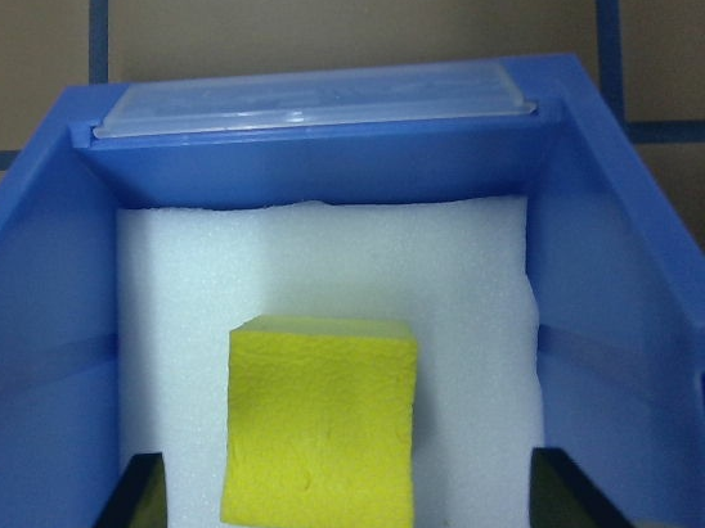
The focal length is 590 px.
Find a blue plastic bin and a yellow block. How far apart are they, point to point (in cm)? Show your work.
Blue plastic bin: pixel (3, 455), depth ≈ 17.9 cm
Yellow block: pixel (320, 388), depth ≈ 18.8 cm
Gap in the image plane ≈ 9.8 cm
Depth gap = 18.8 - 17.9 = 0.9 cm
Total distance = sqrt(gap in the image plane^2 + depth gap^2) = sqrt(9.8^2 + 0.9^2) = 9.8 cm
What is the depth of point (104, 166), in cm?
22.0
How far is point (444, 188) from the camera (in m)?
0.23
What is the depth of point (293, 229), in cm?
24.0
